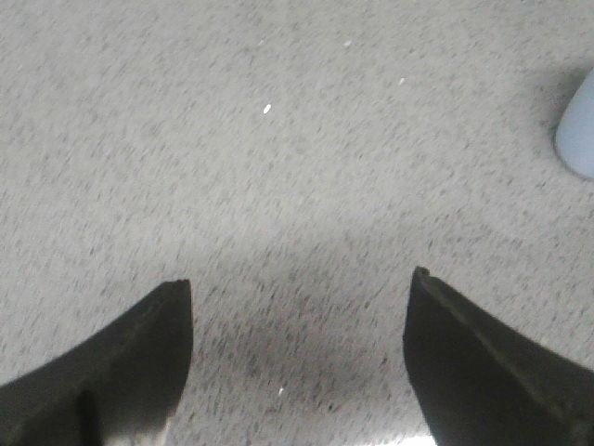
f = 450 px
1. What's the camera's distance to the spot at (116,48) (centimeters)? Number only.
34.8
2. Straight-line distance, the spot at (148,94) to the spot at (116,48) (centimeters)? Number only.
5.0
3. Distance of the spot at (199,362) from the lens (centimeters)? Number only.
26.5
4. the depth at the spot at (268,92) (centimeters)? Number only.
33.4
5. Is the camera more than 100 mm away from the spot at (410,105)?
Yep
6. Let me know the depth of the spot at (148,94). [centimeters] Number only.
33.3
